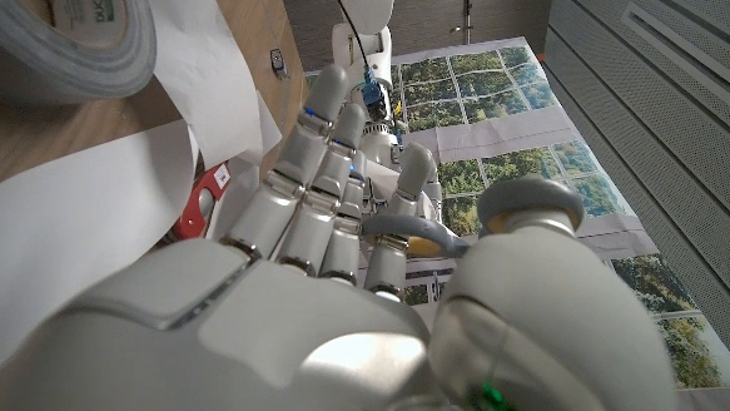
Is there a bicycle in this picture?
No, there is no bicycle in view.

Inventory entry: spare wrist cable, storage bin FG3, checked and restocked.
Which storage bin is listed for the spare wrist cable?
Bin FG3

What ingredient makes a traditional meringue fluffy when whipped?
Egg whites

please estimate depth for pixel [212, 30]
Tell me briefly.
Approximately 26.9 cm.

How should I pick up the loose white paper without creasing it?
Lift it gently by its edges with a light grip and keep it flat.

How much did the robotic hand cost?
I can't tell from the photo.

Calculate the distance from the roll at [61, 40] to pixel [507, 157]. Tell me briefly.
approx 86.0 cm

